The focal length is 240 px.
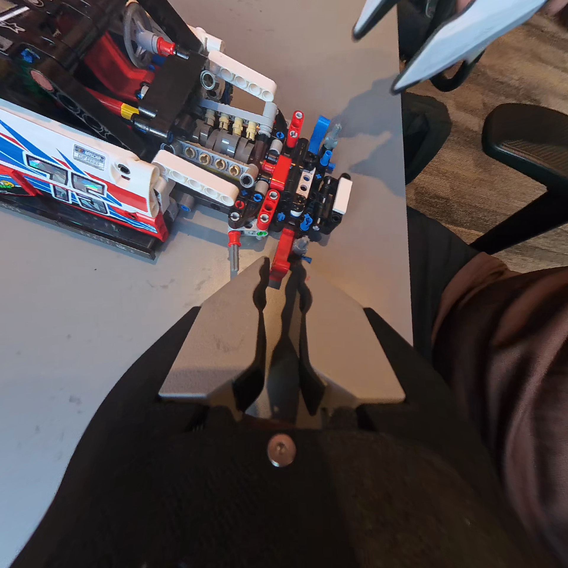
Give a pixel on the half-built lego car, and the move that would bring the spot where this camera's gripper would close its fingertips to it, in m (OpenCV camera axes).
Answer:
(129, 159), offset (-0.064, -0.037, -0.053)

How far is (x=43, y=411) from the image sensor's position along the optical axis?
0.365 feet

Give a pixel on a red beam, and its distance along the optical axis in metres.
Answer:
(284, 249), 0.142 metres

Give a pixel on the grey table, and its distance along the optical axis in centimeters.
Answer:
(92, 322), 12.5 centimeters

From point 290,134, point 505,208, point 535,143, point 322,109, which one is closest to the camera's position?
point 290,134

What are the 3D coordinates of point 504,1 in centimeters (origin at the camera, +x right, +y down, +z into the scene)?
(10.1, -12.9, 10.9)

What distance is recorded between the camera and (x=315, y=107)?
7.79 inches

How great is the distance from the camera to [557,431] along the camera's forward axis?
0.166m

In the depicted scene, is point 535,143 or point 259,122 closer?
point 259,122

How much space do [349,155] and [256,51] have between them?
0.117 metres

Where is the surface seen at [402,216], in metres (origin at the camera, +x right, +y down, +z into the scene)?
(0.095, -0.055, 0.191)

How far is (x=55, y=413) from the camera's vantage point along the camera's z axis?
11.2 cm

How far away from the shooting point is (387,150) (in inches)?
8.07

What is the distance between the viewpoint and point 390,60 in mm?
236

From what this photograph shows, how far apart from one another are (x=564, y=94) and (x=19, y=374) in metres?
2.898

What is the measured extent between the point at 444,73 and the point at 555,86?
1.722m

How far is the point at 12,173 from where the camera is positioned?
11.2 cm

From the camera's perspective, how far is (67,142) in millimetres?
96

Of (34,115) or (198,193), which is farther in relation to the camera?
(198,193)

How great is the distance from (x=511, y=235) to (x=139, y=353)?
517 mm

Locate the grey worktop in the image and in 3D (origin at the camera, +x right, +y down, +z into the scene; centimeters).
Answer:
[77,307], at (-10.8, 1.2, 12.5)
